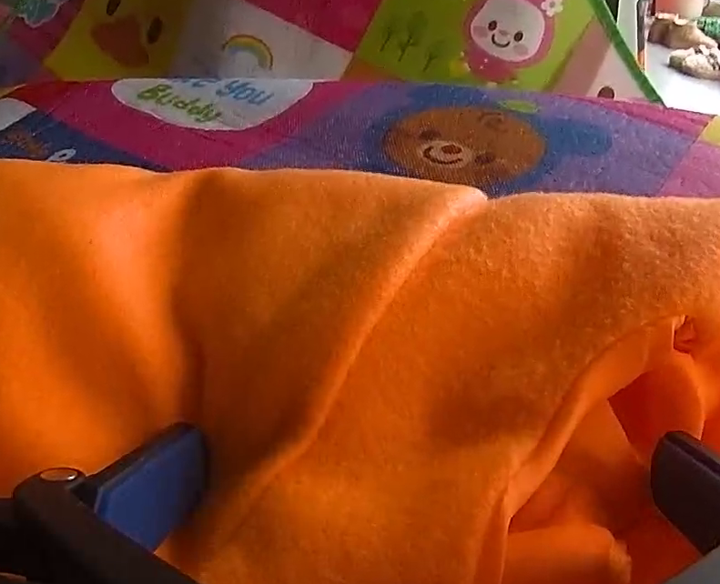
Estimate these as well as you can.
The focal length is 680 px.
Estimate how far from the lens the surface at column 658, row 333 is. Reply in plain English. The estimated depth of the surface at column 658, row 333 from the camera is 13.1 cm.
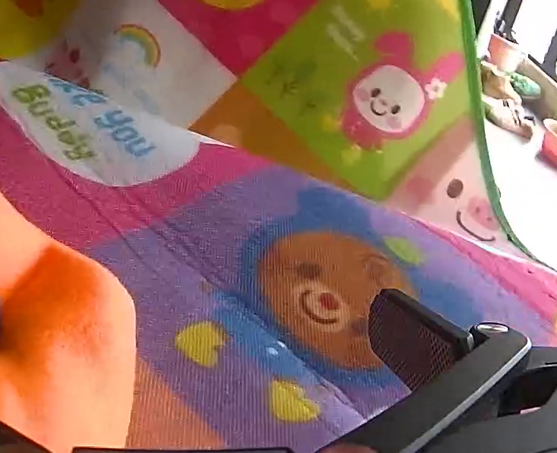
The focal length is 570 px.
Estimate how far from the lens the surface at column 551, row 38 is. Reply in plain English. The estimated depth of the surface at column 551, row 38 from the camera is 297.5 cm.
